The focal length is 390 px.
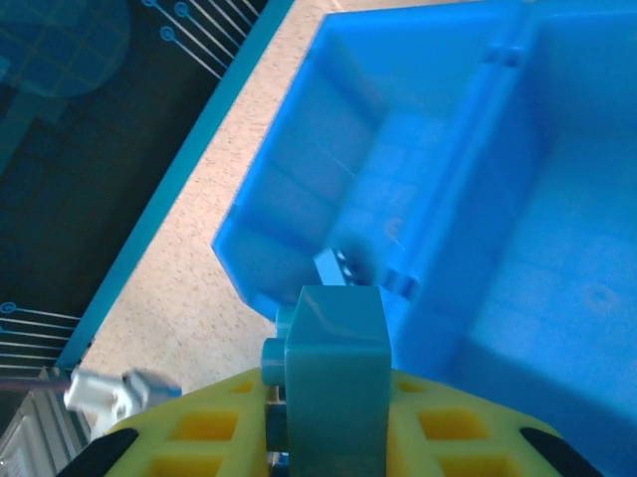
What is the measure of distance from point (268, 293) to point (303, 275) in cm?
4.3

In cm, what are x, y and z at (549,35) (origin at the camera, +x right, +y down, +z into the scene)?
(12.6, -11.4, 21.2)

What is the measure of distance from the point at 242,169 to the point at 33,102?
0.253 meters

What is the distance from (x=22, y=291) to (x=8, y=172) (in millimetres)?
170

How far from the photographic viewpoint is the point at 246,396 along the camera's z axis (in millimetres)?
74

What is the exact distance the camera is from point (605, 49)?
0.206 m

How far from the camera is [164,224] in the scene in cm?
53.6

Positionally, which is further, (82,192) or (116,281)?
(116,281)

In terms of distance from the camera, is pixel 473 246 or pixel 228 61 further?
pixel 228 61

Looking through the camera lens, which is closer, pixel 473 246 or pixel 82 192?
pixel 473 246

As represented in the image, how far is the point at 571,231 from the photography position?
26.3 cm

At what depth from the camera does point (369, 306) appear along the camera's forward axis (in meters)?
0.083

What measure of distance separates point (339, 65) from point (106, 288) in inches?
18.81

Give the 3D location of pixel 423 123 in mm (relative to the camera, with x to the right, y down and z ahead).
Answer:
(94, -108, 353)

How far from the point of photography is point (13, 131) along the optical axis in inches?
17.76

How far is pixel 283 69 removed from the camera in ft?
1.639

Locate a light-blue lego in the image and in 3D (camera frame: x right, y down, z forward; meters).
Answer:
[333, 373], at (0.002, 0.023, 0.070)

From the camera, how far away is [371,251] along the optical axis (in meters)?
0.342
